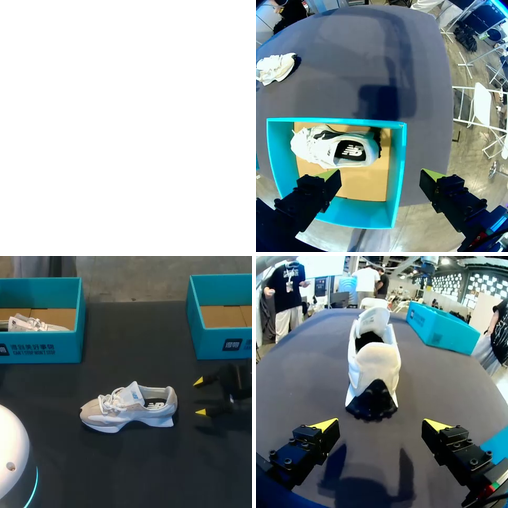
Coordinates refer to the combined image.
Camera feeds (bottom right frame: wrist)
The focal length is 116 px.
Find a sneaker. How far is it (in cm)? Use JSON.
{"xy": [371, 361], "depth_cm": 13.3}
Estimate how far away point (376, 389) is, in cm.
14.4
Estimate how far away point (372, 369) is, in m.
0.136
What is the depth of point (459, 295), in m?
3.750
